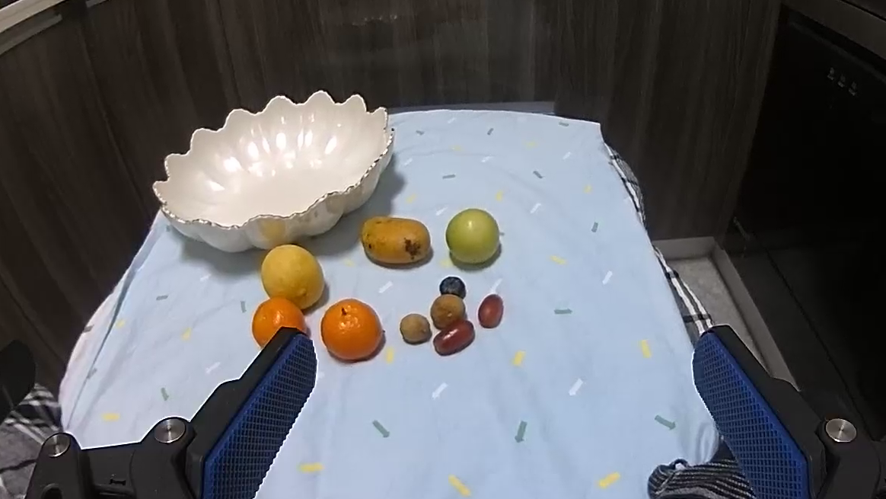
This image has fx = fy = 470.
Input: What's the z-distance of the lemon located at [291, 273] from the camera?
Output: 34.6 cm
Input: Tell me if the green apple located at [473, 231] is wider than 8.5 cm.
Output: no
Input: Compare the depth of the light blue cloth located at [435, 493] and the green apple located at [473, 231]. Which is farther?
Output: the green apple
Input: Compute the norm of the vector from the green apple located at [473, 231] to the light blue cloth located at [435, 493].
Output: 21.7 cm
